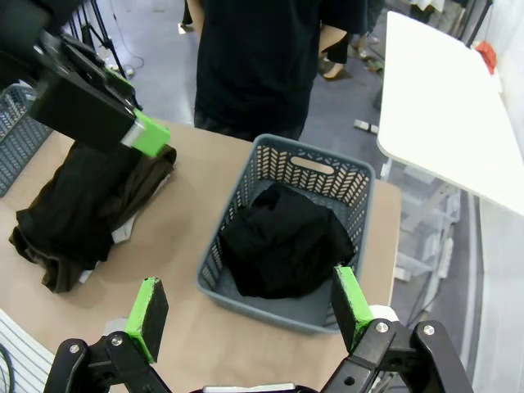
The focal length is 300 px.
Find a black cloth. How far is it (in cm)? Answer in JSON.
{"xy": [282, 245], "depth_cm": 42.9}
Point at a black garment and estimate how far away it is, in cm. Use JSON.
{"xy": [97, 188], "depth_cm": 46.9}
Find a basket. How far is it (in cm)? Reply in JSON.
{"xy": [337, 182], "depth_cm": 56.8}
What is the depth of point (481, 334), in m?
1.207
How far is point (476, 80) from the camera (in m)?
0.998
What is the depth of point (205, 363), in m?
0.441
